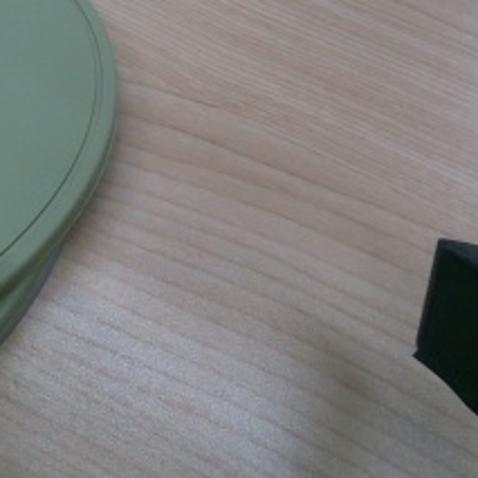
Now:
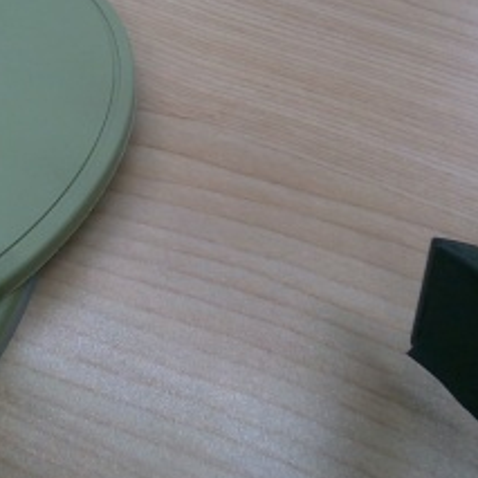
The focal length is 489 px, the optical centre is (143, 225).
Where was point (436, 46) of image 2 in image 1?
[452, 59]
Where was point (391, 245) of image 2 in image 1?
[396, 242]
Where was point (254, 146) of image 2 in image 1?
[275, 138]
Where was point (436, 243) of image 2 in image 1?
[442, 244]
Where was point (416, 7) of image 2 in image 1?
[434, 21]
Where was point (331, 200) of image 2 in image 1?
[343, 195]
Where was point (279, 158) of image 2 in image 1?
[297, 151]
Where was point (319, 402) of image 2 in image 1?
[320, 379]
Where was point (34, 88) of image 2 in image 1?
[71, 62]
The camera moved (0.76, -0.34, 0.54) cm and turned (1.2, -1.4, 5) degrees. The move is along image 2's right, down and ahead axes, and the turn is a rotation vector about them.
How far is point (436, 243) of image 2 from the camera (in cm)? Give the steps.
Same point in image 1: (442, 244)
Lens distortion: small
With the camera's turn undone = (442, 244) rotated by (-1.2, 1.4, -5) degrees = (460, 228)
Disparity in x = 460 - 436 = 24 px
Pixels from centre = 460 - 143 = 317 px
Depth = (focal length × move right - pixels from centre × move ahead) / disparity = (489 × 0.76 - 317 × 0.54) / 24 = (371.64 - 171.18) / 24 = 200.46 / 24 = 8.4 cm
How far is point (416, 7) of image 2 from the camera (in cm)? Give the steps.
Same point in image 1: (434, 21)
Lens distortion: small
With the camera's turn undone = (434, 21) rotated by (-1.2, 1.4, -5) degrees = (429, 5)
Disparity in x = 429 - 416 = 13 px
Pixels from centre = 429 - 143 = 286 px
Depth = (focal length × move right - pixels from centre × move ahead) / disparity = (489 × 0.76 - 286 × 0.54) / 13 = (371.64 - 154.44) / 13 = 217.2 / 13 = 16.7 cm
